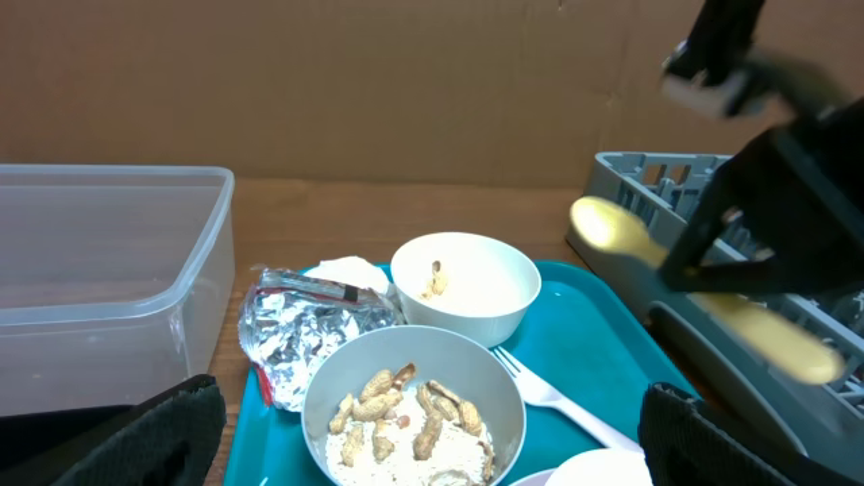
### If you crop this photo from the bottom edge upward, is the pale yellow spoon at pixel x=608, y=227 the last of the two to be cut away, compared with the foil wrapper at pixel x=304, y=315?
yes

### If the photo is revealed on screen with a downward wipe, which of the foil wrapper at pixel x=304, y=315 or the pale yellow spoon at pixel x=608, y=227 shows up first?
the pale yellow spoon

